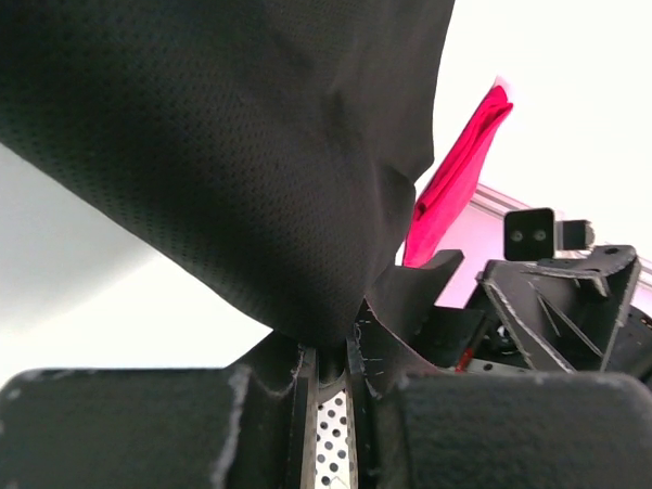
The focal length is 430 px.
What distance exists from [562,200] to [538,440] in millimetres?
696

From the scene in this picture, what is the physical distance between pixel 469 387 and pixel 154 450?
0.02 metres

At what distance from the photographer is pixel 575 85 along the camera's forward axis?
1.535 ft

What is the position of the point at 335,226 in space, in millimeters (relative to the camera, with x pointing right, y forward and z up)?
(2, 101, 4)

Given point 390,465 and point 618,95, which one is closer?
point 390,465

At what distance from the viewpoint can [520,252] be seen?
32.4 centimetres

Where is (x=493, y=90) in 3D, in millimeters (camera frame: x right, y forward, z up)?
(205, 511, 190)

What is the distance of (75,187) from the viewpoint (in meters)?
0.07

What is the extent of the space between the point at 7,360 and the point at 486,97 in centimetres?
52.6

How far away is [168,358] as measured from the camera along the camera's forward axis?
17.0 cm

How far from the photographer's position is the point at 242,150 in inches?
3.12

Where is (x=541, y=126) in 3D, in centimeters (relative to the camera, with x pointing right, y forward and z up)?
(28.3, 54.2, 15.5)

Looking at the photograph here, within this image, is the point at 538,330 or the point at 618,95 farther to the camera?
the point at 618,95

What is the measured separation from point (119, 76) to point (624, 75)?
51.9cm

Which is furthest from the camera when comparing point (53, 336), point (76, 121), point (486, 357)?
point (486, 357)

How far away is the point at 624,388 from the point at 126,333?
0.14m

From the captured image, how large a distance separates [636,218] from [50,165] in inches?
27.16

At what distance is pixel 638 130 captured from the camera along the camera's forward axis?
46.5cm

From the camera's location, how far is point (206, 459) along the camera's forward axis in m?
0.03

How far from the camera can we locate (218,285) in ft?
0.30

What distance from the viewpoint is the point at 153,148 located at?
0.231ft

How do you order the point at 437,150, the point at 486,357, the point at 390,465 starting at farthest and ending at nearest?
the point at 437,150
the point at 486,357
the point at 390,465

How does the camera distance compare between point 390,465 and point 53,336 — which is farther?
point 53,336
